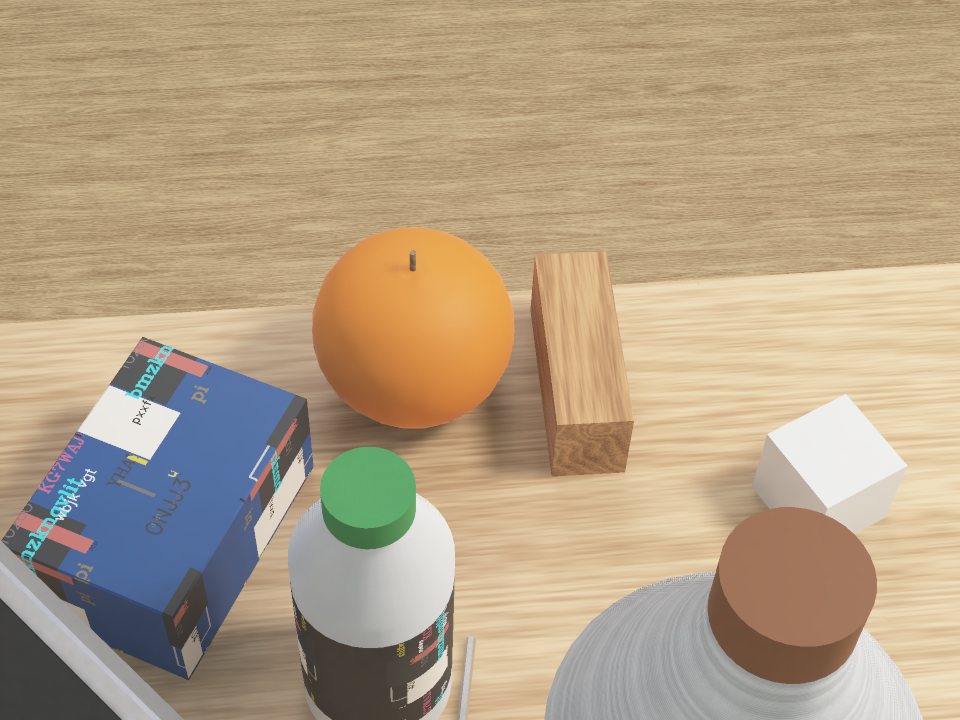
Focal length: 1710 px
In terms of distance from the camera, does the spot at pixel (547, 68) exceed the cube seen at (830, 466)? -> yes
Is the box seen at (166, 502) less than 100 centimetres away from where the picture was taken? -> yes
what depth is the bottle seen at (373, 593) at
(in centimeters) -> approx. 55 centimetres
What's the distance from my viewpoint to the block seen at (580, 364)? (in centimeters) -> approx. 69 centimetres
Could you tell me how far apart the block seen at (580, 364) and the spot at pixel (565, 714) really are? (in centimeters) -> approx. 32 centimetres
